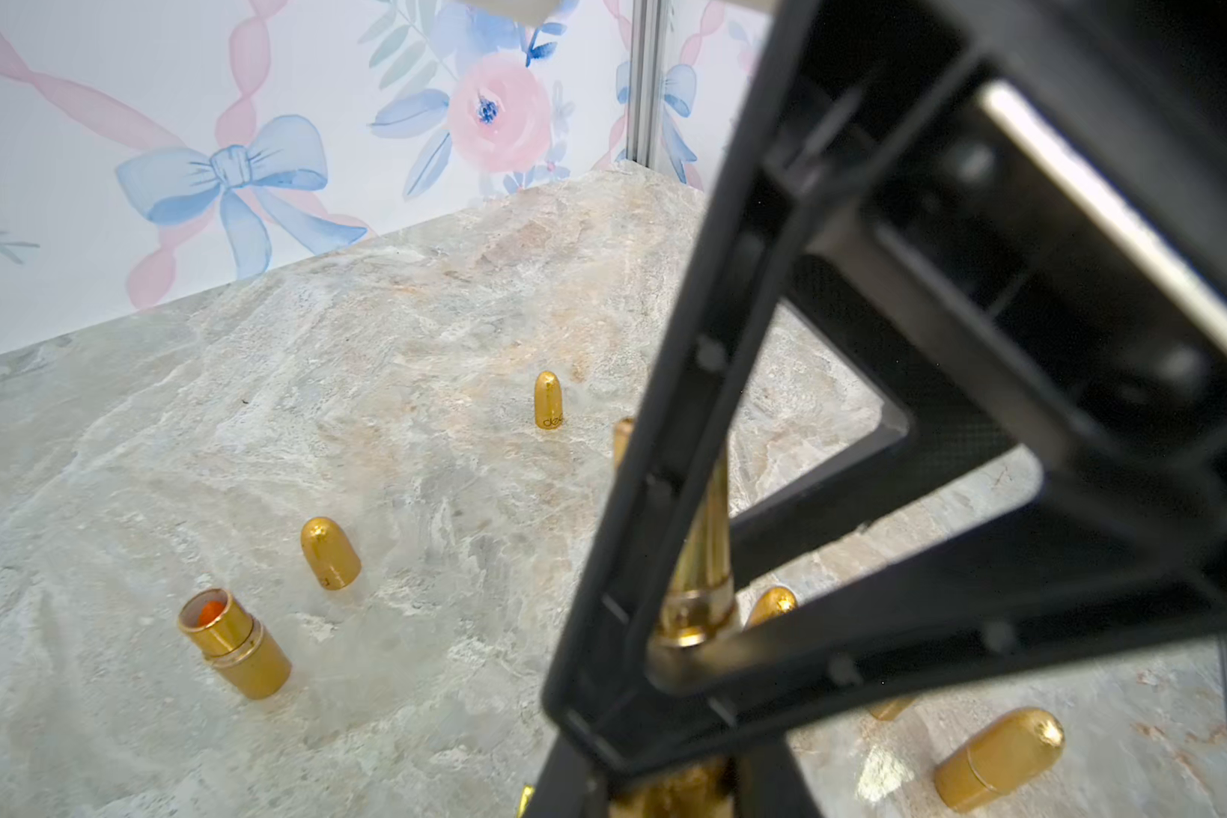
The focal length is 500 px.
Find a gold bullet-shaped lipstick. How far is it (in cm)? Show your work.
Pixel: (548, 385)
Opposite edges: (549, 371), (549, 429)
Apparent size = 429 − 371 = 58 px
Actual size ≈ 4.0 cm
Distance from the camera = focal length × actual size / apparent size = 500 × 4.0 / 58 = 34.5 cm
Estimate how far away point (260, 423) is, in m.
0.33
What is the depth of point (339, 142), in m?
0.47
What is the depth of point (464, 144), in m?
0.57
